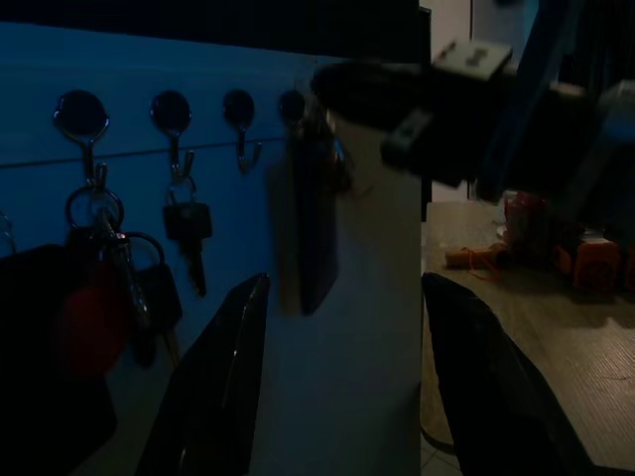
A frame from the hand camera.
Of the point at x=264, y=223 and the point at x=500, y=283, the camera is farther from the point at x=500, y=283.
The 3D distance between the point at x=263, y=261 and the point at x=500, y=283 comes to 547 mm.
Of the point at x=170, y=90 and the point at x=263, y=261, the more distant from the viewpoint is the point at x=263, y=261.
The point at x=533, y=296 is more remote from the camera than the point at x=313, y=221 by 364 mm.
